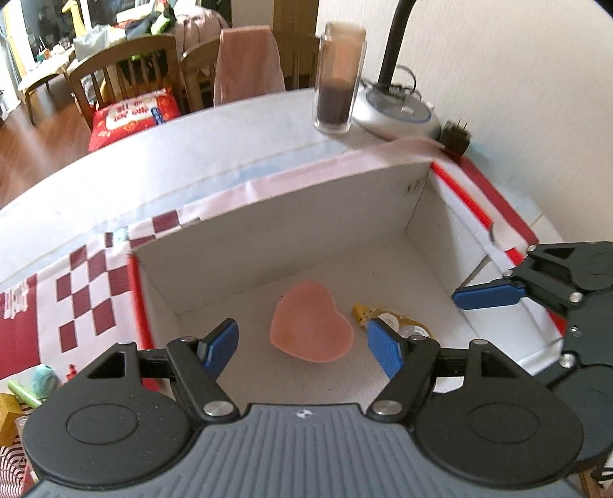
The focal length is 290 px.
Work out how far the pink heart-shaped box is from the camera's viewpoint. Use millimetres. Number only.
237
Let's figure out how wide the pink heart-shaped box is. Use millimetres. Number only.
70
